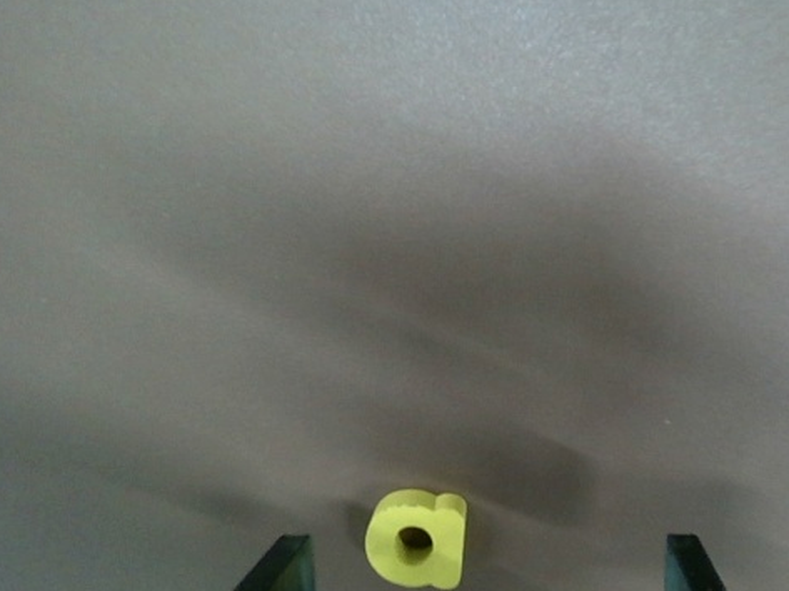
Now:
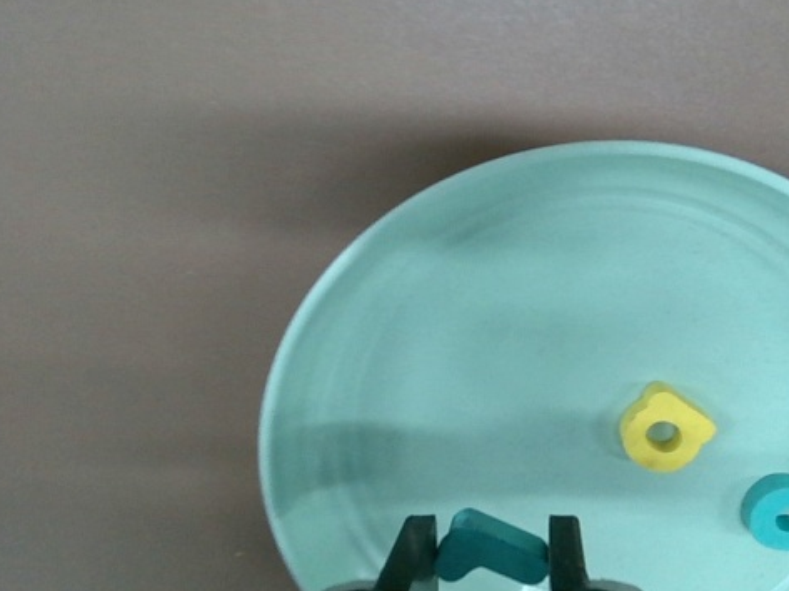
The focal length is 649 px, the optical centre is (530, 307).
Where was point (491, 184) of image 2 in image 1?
out of view
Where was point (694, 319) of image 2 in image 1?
out of view
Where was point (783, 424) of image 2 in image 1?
out of view
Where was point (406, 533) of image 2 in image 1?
on the gripper
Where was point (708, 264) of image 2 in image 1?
out of view
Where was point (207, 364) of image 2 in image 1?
out of view
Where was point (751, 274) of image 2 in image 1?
out of view
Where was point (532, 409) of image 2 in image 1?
out of view
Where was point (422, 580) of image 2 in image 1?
on the gripper
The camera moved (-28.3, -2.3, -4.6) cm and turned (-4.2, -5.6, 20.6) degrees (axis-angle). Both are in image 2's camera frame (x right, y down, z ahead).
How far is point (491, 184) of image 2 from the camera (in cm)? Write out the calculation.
Same point in image 1: out of view, so can't triangulate
Depth: about 16.2 cm
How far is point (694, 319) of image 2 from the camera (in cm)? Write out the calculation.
Same point in image 1: out of view, so can't triangulate
Depth: about 19.3 cm
